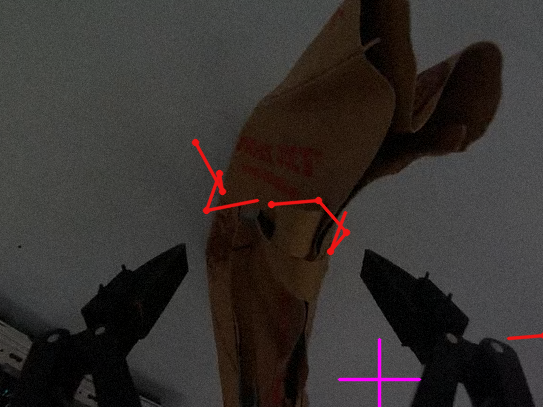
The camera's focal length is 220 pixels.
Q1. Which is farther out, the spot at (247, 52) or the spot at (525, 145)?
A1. the spot at (525, 145)

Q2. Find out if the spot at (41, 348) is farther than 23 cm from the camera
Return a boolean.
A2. false

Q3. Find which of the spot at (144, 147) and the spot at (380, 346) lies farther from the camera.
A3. the spot at (380, 346)

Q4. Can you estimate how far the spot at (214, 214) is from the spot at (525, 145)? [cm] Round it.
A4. 73 cm

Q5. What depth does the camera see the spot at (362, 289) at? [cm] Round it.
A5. 55 cm

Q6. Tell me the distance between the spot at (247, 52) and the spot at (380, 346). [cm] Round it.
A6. 75 cm

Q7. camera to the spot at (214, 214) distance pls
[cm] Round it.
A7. 43 cm

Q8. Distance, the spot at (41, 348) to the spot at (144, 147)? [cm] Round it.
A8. 38 cm

